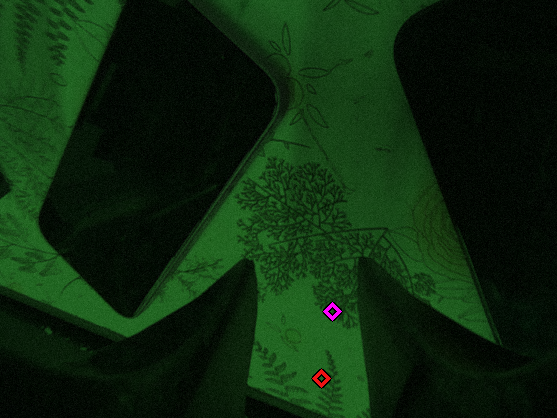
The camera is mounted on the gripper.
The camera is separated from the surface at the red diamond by 0.20 m.
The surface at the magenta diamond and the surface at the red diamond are 0.04 m apart.
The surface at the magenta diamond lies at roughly 0.19 m from the camera.
